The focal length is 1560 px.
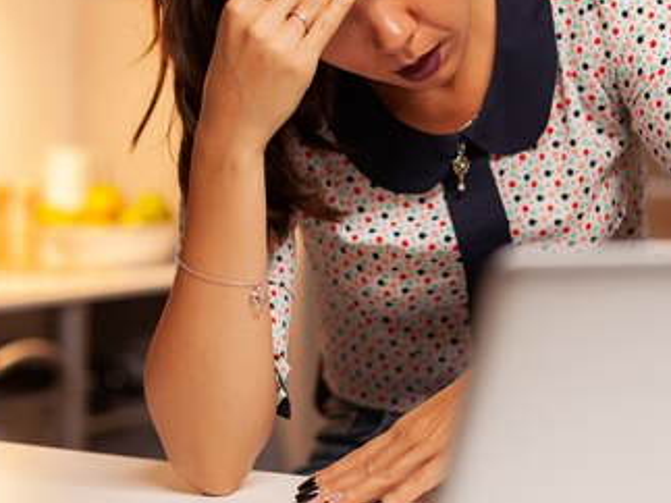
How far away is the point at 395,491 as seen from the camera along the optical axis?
40.6 inches

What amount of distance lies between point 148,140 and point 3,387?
2.60ft

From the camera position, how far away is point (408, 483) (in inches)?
40.7

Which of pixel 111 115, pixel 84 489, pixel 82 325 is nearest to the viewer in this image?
pixel 84 489

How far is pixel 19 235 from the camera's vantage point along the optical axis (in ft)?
11.3

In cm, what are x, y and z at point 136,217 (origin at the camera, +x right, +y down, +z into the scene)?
(-43, -7, 335)

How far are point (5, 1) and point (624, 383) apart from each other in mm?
3127

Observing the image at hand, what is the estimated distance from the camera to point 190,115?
1393 millimetres

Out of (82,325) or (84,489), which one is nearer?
(84,489)

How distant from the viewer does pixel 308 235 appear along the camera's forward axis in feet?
4.87

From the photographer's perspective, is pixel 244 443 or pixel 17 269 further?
pixel 17 269

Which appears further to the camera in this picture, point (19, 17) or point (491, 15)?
point (19, 17)

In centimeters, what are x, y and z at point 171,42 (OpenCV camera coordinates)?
(-15, -19, 139)

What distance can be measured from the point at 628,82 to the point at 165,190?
2.30 m

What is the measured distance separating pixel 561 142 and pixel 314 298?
0.48 metres

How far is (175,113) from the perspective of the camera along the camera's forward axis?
1.44m

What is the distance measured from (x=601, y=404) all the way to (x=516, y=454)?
34mm

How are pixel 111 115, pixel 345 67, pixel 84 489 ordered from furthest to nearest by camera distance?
pixel 111 115 > pixel 345 67 > pixel 84 489

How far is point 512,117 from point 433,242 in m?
0.13

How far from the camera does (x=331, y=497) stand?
1.03 metres

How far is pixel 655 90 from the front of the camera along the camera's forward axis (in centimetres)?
134

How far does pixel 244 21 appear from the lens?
3.95 feet

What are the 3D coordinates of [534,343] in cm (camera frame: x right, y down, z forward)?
(7, 3, 53)
